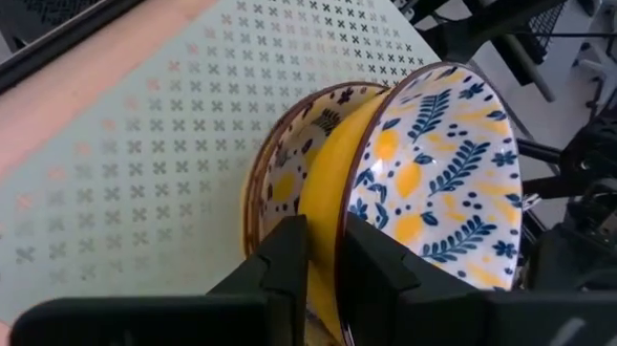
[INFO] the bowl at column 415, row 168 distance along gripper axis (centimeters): 5
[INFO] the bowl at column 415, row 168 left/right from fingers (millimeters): right by 52
